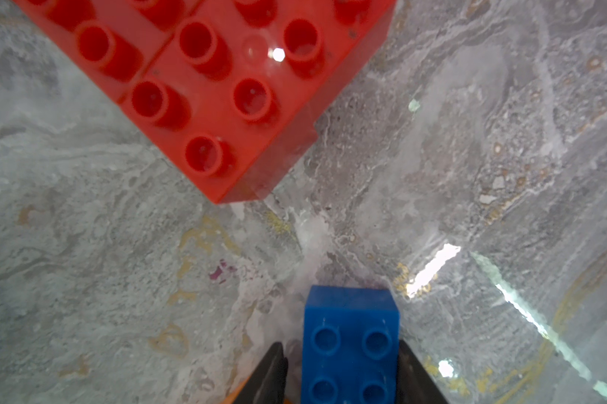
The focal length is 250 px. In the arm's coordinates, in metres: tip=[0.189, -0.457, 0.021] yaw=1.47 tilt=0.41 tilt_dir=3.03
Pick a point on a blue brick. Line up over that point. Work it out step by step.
Blue brick: at (350, 377)
Where the gripper would land: (339, 352)
Offset right in the image ≈ 0.004 m
Offset up in the image ≈ 0.000 m
Image right, in the arm's axes = (cos(yaw), sin(yaw)) = (cos(1.47), sin(1.47)) = (0.101, 0.995)
Image up, in the arm's axes = (-sin(yaw), cos(yaw)) = (-0.995, 0.101)
Move = offset right · image right + offset up · image up = 0.004 · (0.101, 0.995) + 0.000 · (-0.995, 0.101) = (0.000, 0.004) m
New position = tip + move = (0.189, -0.457) + (0.000, 0.004) = (0.189, -0.453) m
Length of the move = √(0.000² + 0.004²) = 0.004 m
Lined up already (within 0.02 m)? 0.004 < 0.02, so yes
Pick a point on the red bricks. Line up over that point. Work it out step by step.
Red bricks: at (224, 88)
Where the gripper would land: (339, 352)
Offset right in the image ≈ -0.027 m
Offset up in the image ≈ 0.079 m
Image right, in the arm's axes = (cos(yaw), sin(yaw)) = (cos(1.47), sin(1.47)) = (0.101, 0.995)
Image up, in the arm's axes = (-sin(yaw), cos(yaw)) = (-0.995, 0.101)
Move = offset right · image right + offset up · image up = -0.027 · (0.101, 0.995) + 0.079 · (-0.995, 0.101) = (-0.081, -0.019) m
New position = tip + move = (0.189, -0.457) + (-0.081, -0.019) = (0.108, -0.476) m
Length of the move = √((-0.081)² + (-0.019)²) = 0.083 m
Lined up already (within 0.02 m)? 0.083 ≥ 0.02, so no
